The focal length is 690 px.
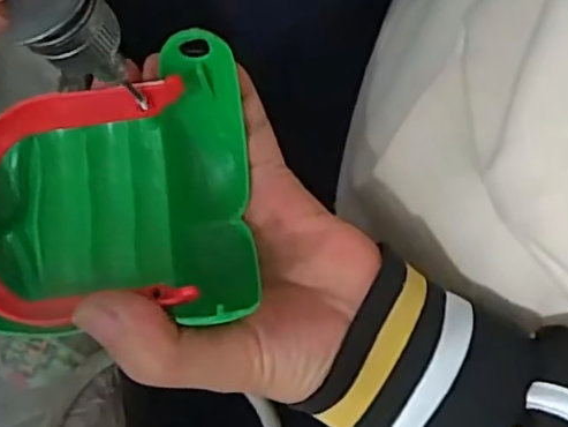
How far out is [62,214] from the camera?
9.24 inches

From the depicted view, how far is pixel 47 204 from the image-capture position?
0.23 meters

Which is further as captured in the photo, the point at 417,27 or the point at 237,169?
the point at 417,27

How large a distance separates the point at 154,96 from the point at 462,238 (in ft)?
0.45

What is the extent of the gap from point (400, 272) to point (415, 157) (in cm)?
5.4

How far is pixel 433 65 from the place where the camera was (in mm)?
300

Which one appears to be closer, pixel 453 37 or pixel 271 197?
pixel 271 197

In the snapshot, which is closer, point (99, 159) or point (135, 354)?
point (135, 354)

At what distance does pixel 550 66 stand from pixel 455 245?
0.09m

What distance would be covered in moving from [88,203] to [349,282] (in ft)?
0.31

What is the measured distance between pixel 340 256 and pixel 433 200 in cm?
6.0

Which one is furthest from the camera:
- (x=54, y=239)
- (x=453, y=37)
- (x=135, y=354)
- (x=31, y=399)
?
(x=453, y=37)

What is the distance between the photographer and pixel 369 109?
34.4 centimetres

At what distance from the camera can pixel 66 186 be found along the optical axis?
236 mm

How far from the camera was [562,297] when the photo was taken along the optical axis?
261 mm

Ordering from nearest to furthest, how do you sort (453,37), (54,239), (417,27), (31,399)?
(54,239) → (31,399) → (453,37) → (417,27)

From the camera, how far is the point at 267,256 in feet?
0.83

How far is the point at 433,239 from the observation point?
0.938ft

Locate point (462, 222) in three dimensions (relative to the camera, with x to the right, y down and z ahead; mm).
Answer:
(72, 3, 280)

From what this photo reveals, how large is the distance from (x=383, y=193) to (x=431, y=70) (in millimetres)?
57

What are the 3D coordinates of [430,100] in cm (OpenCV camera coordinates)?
(6.1, -4.7, 28.8)

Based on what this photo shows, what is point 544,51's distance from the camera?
20.9cm

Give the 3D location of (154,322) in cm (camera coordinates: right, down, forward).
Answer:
(-3.7, 3.1, 19.7)
